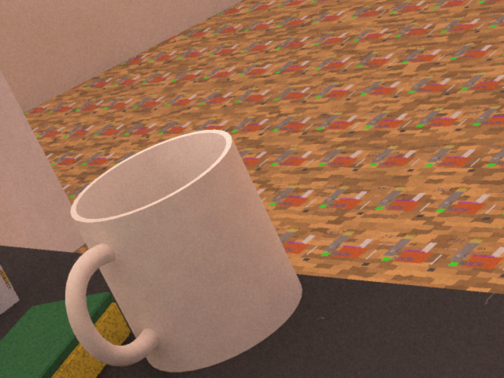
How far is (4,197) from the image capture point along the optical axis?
9.329 feet

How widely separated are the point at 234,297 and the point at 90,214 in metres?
0.092

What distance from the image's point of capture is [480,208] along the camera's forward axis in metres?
2.315

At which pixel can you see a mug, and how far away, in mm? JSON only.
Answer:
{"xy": [181, 256], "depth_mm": 658}

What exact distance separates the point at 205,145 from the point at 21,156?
2197 mm

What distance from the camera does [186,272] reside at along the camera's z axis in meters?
0.661

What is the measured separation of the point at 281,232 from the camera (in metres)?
2.579

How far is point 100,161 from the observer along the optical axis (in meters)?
3.472

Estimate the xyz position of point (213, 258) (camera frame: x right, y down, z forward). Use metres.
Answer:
(-0.019, 0.033, 0.662)

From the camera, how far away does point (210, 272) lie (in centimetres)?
66.3

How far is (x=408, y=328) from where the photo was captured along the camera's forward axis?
0.630 metres

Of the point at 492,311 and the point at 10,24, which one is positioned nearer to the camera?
the point at 492,311

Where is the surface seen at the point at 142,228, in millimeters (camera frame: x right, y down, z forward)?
(-51, 19, 653)

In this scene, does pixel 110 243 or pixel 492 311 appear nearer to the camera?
pixel 492 311

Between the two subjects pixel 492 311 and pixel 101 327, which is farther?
pixel 101 327

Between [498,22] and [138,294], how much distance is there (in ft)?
8.422

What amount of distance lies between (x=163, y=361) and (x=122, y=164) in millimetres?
107

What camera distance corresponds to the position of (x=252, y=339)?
67.8 cm
